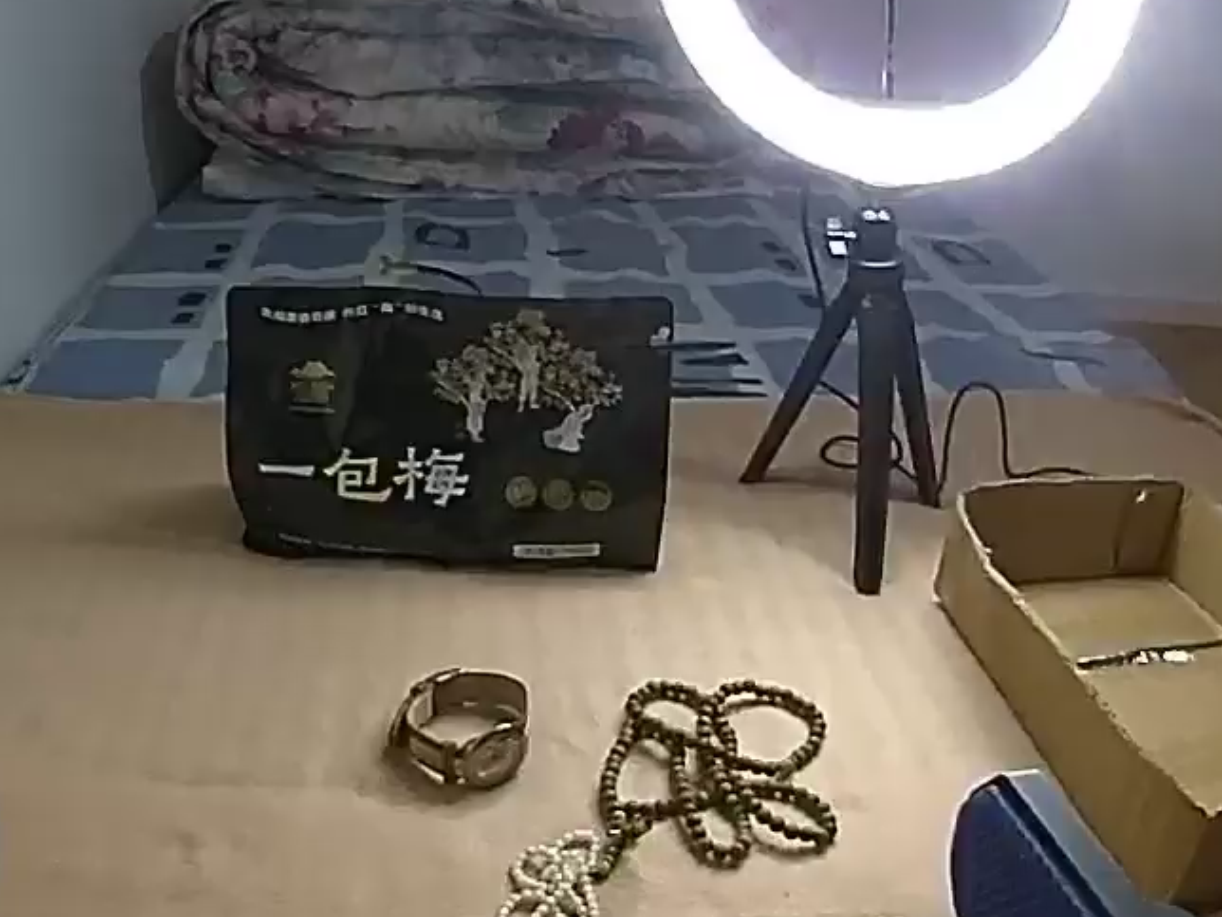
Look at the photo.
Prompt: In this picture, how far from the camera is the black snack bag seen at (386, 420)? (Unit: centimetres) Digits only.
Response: 61.2

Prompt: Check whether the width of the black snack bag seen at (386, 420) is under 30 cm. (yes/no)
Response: Yes

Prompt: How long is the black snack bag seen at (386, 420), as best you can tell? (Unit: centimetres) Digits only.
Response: 23.2

